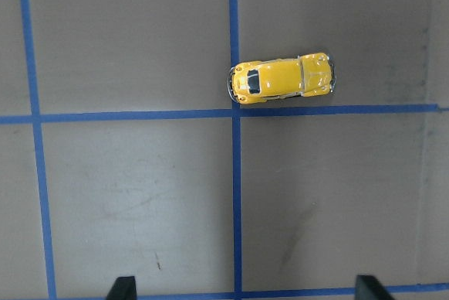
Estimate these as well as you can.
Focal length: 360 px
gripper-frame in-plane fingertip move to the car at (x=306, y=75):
right by 8.4 cm / up by 11.9 cm
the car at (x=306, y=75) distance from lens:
40.0 cm
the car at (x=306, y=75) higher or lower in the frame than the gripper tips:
higher
